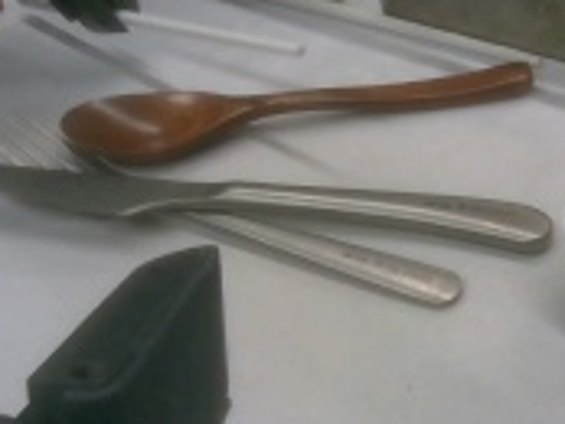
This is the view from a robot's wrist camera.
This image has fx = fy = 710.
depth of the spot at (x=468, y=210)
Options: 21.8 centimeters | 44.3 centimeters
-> 21.8 centimeters
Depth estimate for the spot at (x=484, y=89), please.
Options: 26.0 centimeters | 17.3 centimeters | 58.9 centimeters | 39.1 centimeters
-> 26.0 centimeters
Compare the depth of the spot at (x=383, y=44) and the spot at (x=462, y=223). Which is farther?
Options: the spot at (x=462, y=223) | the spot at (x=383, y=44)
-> the spot at (x=383, y=44)
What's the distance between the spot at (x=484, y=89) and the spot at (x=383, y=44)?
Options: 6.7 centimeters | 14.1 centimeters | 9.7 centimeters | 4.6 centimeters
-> 6.7 centimeters
